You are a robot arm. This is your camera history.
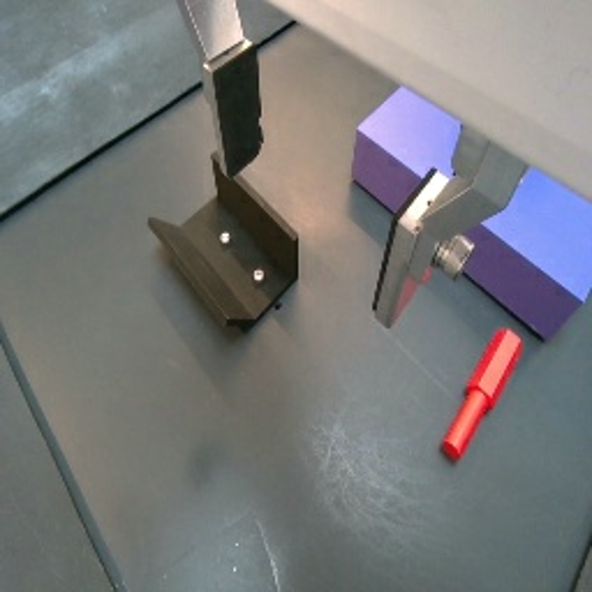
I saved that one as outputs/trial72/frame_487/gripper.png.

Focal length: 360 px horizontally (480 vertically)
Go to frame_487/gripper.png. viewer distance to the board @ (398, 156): 353 mm
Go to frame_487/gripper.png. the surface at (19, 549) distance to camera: 227 mm
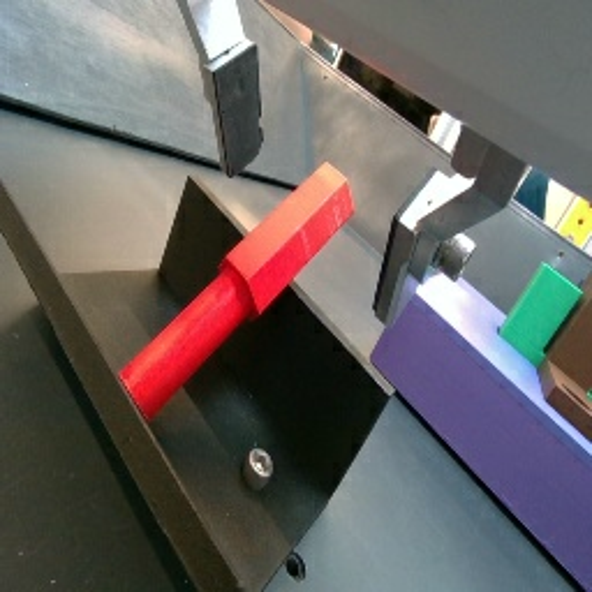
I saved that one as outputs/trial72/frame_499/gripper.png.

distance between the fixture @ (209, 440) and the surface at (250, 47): 114 mm
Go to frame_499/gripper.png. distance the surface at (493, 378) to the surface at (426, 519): 84 mm
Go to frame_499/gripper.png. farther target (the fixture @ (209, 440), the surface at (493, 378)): the surface at (493, 378)
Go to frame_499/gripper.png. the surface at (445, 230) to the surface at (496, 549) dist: 164 mm
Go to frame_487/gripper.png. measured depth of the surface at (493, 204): 90 mm
